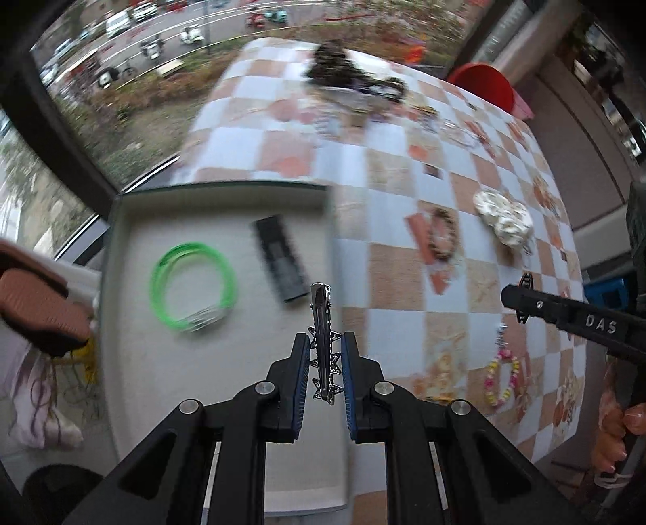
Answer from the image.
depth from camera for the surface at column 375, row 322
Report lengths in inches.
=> Roughly 9.0 inches.
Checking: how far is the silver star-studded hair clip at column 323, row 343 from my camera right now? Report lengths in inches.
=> Roughly 4.9 inches from the viewpoint.
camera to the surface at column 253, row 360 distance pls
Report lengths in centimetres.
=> Its depth is about 19.6 centimetres.
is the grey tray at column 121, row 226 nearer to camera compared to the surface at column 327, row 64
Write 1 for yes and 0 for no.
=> 1
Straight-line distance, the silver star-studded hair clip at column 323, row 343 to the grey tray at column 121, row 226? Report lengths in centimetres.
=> Roughly 22.2 centimetres in a straight line.
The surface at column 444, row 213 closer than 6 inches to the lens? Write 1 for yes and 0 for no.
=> 0
